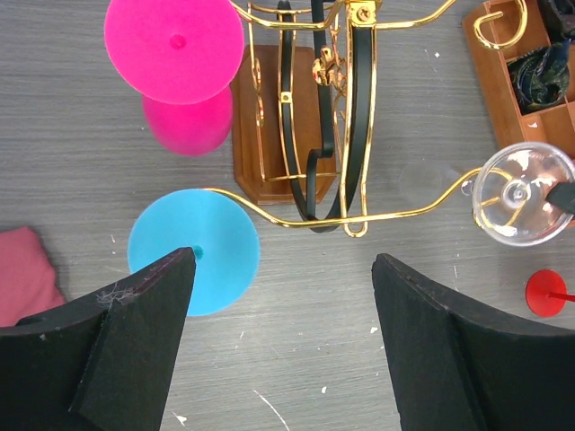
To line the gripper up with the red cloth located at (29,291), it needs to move 292 mm left.
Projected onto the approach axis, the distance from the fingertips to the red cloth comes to 103 mm.
